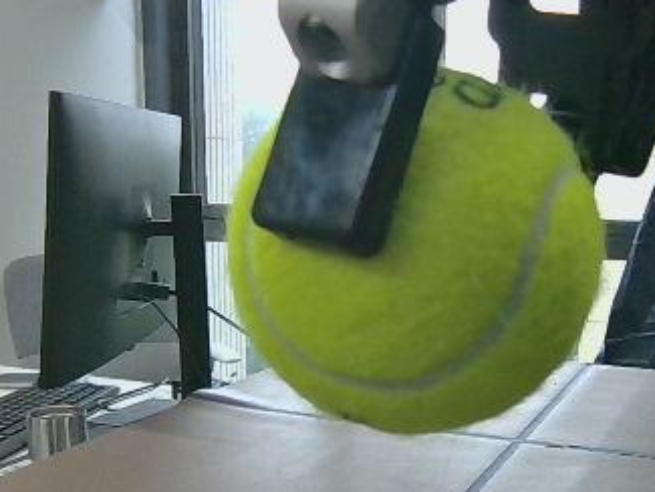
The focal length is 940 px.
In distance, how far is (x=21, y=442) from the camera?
1267mm

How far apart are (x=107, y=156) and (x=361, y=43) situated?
979mm

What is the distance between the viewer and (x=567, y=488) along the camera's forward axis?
0.799 m

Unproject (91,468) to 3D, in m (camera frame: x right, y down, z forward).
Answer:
(-0.216, 0.206, 0.886)

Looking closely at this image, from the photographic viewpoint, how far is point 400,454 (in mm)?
908

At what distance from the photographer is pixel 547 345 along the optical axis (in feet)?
0.812

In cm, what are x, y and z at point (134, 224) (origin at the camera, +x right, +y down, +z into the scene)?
(-24.8, -2.6, 126.5)

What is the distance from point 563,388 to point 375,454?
354mm

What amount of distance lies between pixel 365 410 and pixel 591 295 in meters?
0.070

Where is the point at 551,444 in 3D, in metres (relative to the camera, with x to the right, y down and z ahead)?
(0.228, 0.203, 0.930)

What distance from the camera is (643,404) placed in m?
1.083

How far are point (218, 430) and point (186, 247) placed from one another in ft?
1.146

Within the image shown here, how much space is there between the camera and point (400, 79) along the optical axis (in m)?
0.226

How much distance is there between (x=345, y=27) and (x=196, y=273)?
1094mm

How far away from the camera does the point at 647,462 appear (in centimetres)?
86.2

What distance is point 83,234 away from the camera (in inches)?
43.02

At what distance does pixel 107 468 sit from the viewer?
886 millimetres
